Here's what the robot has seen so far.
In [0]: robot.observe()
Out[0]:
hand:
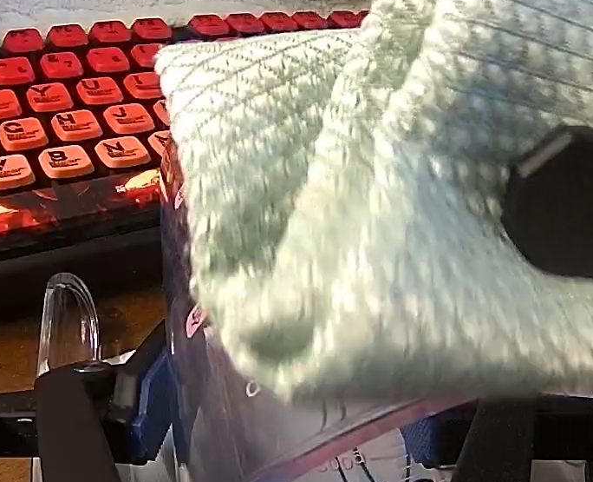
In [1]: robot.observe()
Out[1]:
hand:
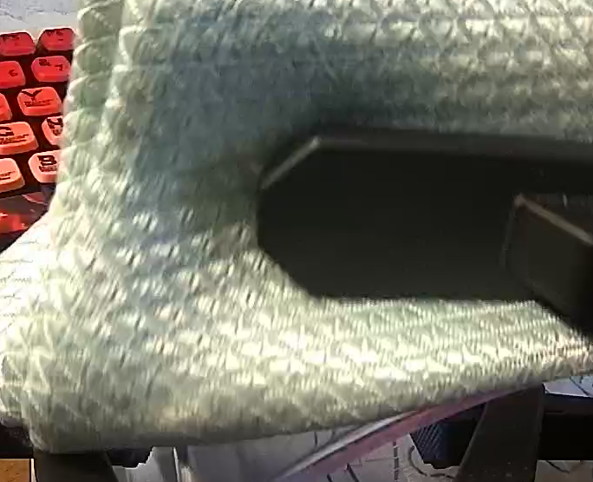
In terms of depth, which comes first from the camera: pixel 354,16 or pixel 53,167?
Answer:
pixel 354,16
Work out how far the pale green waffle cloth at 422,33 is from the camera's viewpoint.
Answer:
around 5.8 centimetres
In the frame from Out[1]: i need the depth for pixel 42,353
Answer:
around 6.9 centimetres
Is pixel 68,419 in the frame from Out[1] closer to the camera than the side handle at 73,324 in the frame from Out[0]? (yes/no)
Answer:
yes
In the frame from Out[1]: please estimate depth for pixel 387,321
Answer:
around 7.1 centimetres
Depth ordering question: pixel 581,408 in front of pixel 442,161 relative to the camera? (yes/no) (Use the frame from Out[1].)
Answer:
no
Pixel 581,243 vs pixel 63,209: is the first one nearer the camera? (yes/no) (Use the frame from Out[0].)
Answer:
yes
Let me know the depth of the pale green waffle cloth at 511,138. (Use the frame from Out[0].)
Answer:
around 7.2 centimetres
